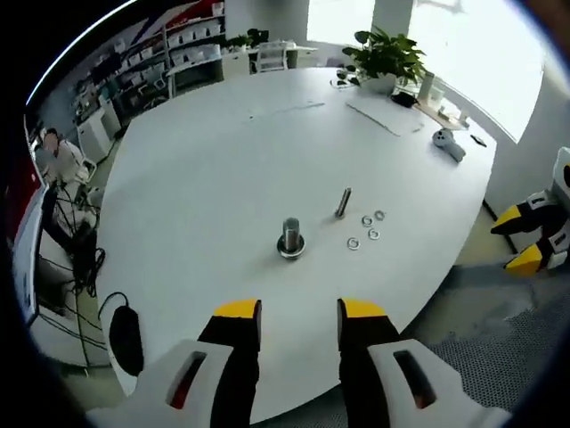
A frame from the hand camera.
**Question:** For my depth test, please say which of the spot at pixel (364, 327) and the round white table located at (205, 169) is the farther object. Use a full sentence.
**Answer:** In terms of distance to the camera, between the spot at pixel (364, 327) and the round white table located at (205, 169) the larger belongs to the round white table located at (205, 169).

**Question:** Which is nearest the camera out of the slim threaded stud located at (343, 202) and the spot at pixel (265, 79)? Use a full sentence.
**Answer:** Of the slim threaded stud located at (343, 202) and the spot at pixel (265, 79), nearest the camera position is the slim threaded stud located at (343, 202).

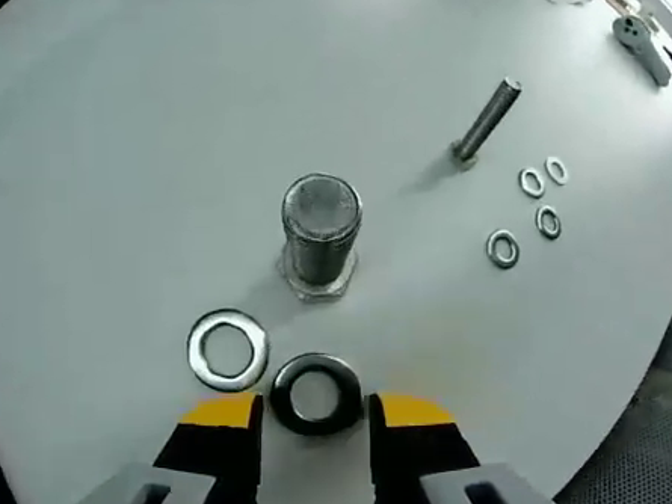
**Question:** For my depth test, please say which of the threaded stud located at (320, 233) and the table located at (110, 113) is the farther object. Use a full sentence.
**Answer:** In terms of distance to the camera, between the threaded stud located at (320, 233) and the table located at (110, 113) the larger belongs to the table.

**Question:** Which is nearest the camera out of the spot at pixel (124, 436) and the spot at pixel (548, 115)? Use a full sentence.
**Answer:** Of the spot at pixel (124, 436) and the spot at pixel (548, 115), nearest the camera position is the spot at pixel (124, 436).

